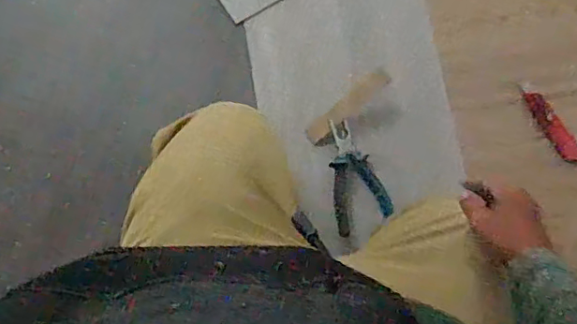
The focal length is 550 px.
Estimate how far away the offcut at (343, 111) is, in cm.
85.5
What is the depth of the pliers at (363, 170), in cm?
84.0
